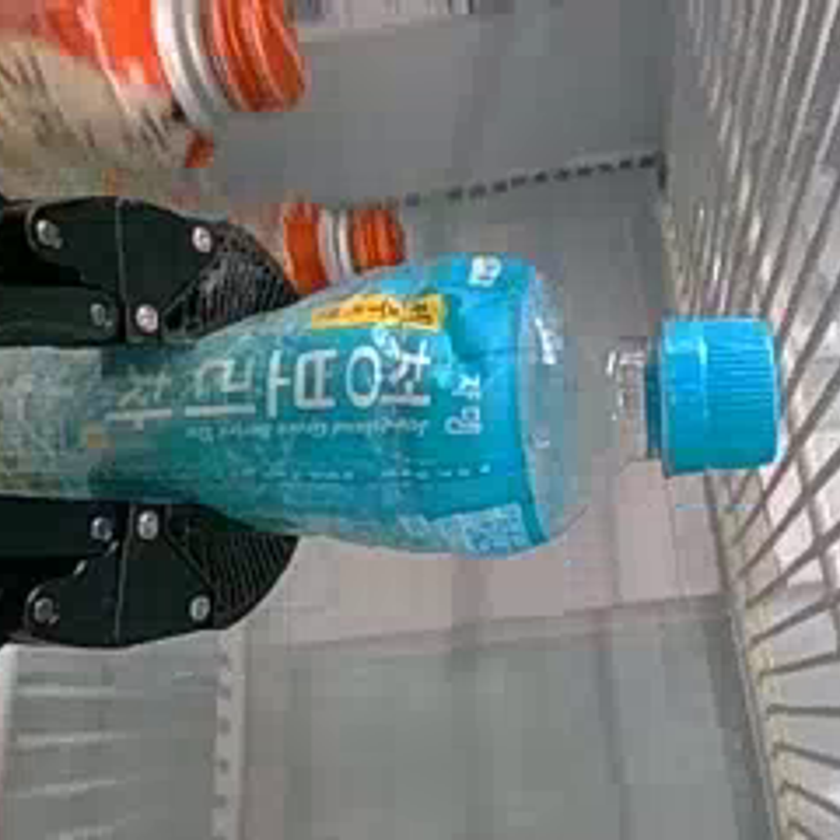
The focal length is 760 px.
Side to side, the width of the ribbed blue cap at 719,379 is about 0.020m.
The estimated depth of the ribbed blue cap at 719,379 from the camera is 0.138m.
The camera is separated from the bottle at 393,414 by 0.125m.
